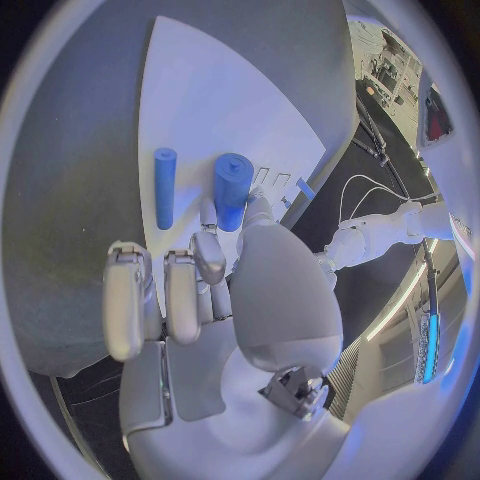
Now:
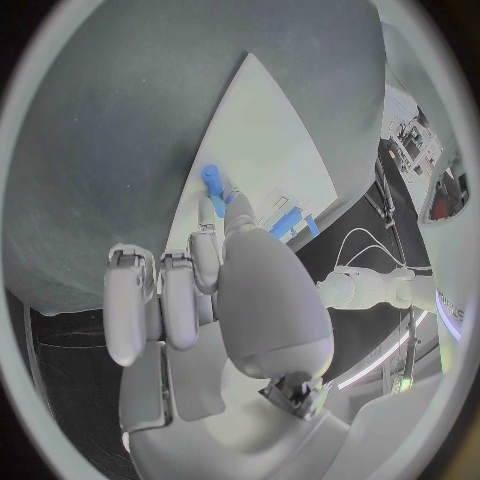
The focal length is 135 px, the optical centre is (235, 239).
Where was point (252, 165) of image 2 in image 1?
[211, 144]
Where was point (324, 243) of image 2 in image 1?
[323, 202]
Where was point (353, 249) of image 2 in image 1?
[354, 199]
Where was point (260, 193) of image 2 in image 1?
hidden
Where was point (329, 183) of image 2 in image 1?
[313, 136]
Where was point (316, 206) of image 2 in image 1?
[305, 166]
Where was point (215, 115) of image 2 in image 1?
[141, 106]
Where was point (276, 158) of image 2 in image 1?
[239, 125]
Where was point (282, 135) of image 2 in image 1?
[237, 94]
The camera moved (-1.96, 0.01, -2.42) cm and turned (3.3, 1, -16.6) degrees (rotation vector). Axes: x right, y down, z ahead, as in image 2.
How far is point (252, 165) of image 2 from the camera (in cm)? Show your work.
In image 1: (211, 144)
Lens distortion: too large to triangulate
Depth: about 12.2 cm
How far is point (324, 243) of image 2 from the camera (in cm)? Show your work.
In image 1: (323, 202)
Lens distortion: too large to triangulate
Depth: about 69.8 cm
